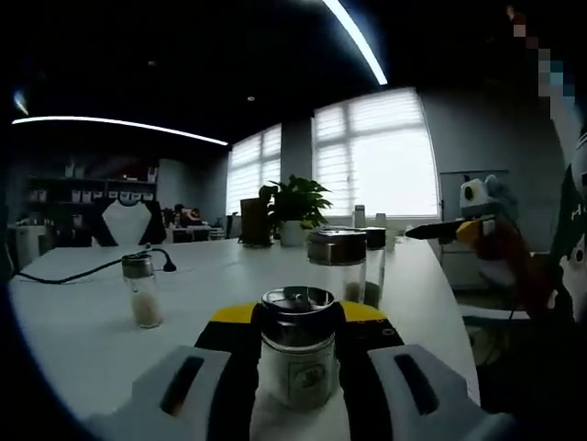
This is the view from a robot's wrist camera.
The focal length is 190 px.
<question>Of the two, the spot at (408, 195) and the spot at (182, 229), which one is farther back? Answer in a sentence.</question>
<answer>Comparing the spot at (182, 229) and the spot at (408, 195), the more distant object is the spot at (182, 229).</answer>
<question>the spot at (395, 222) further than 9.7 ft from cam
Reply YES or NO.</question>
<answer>NO.</answer>
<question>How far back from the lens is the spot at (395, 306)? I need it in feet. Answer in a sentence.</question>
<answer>By my estimate, the spot at (395, 306) is 0.8 ft from the camera.</answer>
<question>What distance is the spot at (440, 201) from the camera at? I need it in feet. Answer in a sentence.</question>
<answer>The distance between the camera and the spot at (440, 201) comes out to 5.5 ft.</answer>
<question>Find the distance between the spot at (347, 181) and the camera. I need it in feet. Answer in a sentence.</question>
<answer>The estimated depth of the spot at (347, 181) from the camera is 8.5 ft.</answer>
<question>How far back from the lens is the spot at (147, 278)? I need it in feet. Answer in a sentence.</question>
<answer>The picture puts the spot at (147, 278) at a depth of 0.6 ft.</answer>
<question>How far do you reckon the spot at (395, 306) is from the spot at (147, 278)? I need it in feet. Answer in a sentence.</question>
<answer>The distance of the spot at (395, 306) from the spot at (147, 278) is about 1.1 ft.</answer>
